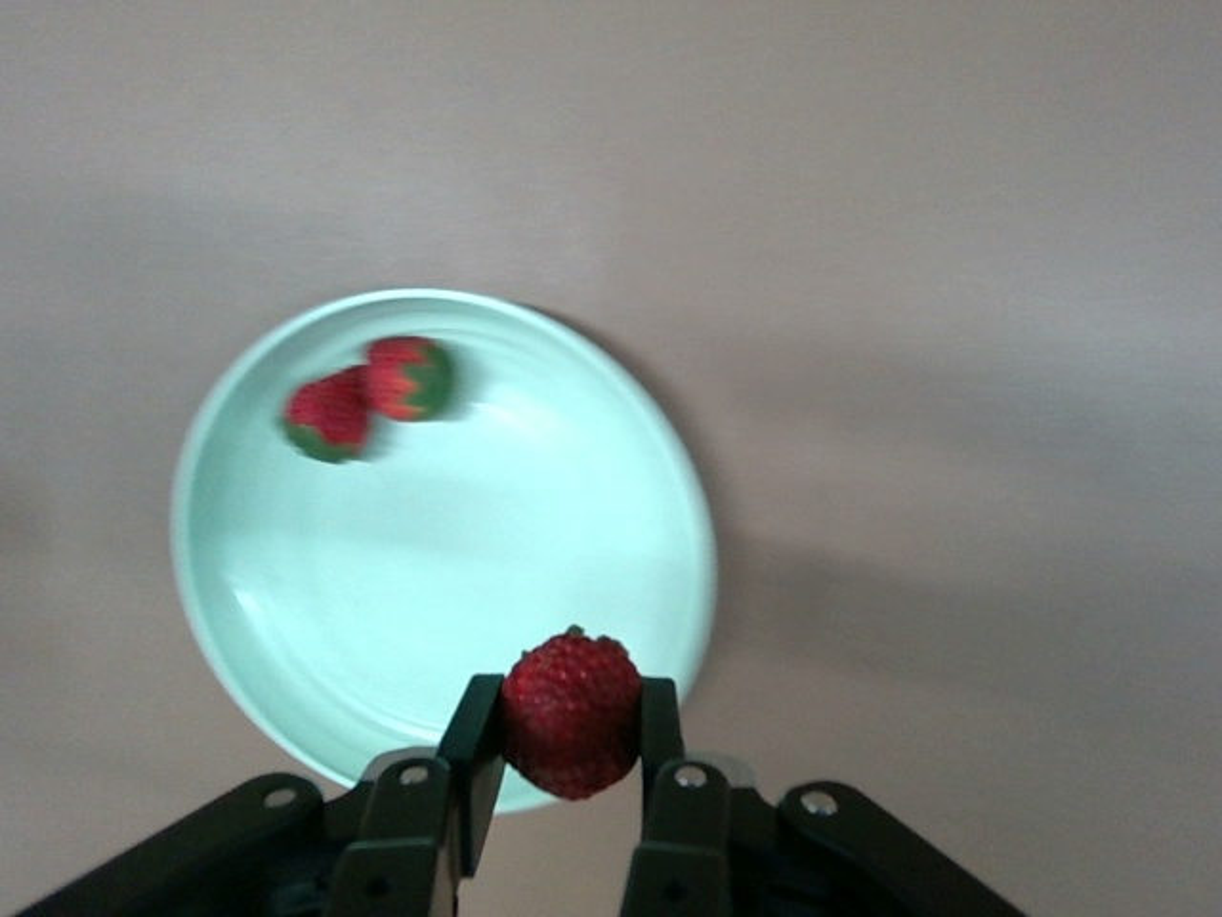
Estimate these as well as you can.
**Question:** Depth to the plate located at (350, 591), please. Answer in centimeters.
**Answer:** 29.5 centimeters.

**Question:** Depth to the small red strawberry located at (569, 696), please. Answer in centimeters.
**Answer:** 14.1 centimeters.

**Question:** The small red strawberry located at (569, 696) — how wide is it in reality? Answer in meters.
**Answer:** 0.027 meters.

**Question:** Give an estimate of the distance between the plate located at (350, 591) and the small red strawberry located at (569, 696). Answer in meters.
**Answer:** 0.182 meters.

